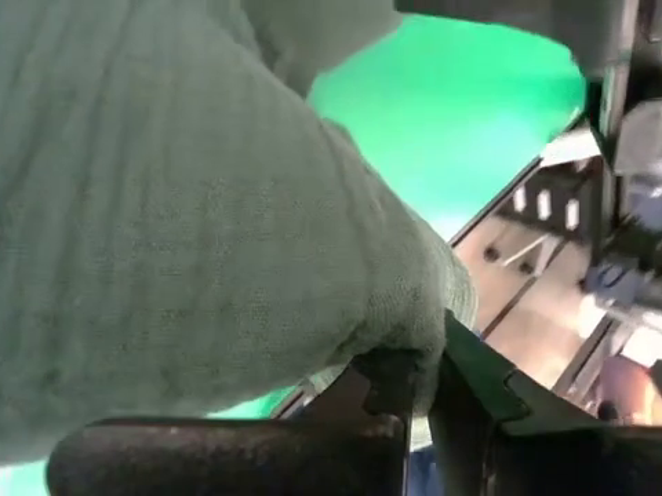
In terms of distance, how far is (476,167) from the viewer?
41.2cm

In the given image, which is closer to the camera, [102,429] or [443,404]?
[102,429]

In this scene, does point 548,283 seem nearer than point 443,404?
No

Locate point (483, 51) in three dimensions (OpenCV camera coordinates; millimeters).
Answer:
(128, -164, 365)

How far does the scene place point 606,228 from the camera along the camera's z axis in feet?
1.976

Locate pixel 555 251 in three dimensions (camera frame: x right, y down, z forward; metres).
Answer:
(1.231, 0.019, 2.362)

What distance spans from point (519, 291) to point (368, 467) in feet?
8.255

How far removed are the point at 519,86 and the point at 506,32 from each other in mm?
55

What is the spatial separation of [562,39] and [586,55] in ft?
0.034

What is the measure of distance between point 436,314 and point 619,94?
11.8 cm

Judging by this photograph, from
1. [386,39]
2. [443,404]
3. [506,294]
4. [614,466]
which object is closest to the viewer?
[614,466]

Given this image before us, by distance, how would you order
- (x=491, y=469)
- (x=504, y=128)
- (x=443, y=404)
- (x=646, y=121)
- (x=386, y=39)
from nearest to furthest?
(x=491, y=469)
(x=443, y=404)
(x=646, y=121)
(x=386, y=39)
(x=504, y=128)

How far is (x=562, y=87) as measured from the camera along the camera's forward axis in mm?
456

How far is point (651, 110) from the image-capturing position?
148mm

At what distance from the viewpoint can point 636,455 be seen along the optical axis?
0.032 m

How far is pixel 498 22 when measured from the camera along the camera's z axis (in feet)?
0.520

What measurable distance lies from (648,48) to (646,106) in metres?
0.019

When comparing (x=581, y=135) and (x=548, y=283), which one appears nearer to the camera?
(x=581, y=135)

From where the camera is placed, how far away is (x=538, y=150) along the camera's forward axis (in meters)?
0.470

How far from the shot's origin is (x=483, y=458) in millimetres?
59

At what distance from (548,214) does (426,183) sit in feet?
1.179

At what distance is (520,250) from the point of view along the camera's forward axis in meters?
2.185

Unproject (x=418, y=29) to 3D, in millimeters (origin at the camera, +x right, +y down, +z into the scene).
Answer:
(63, -156, 315)
